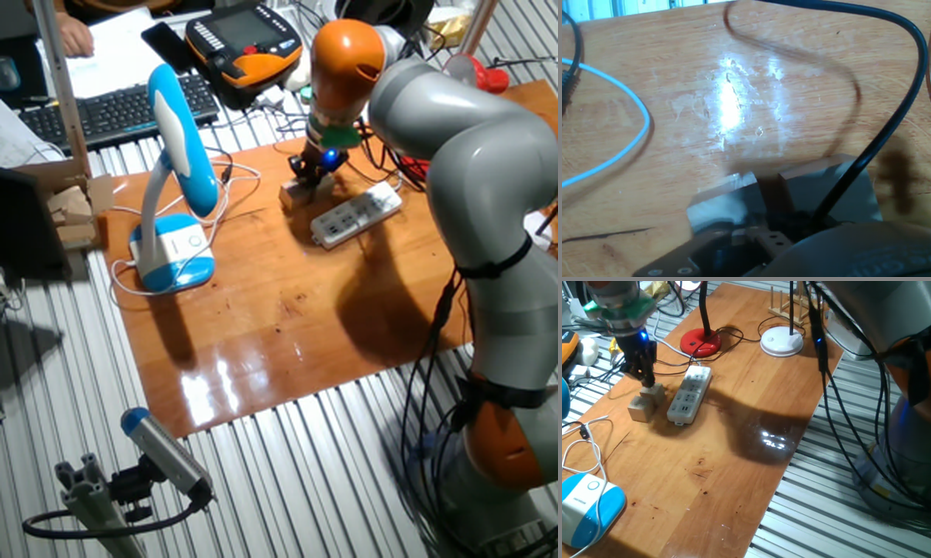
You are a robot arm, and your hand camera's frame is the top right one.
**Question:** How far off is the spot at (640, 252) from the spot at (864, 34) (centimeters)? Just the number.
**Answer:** 24.1

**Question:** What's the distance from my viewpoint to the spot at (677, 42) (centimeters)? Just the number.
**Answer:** 26.8

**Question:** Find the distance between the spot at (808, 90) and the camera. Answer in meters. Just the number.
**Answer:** 0.270

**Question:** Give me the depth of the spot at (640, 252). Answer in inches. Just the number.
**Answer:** 10.5

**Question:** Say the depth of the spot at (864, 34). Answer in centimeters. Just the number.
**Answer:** 27.0

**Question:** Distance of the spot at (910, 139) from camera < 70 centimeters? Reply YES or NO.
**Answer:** YES

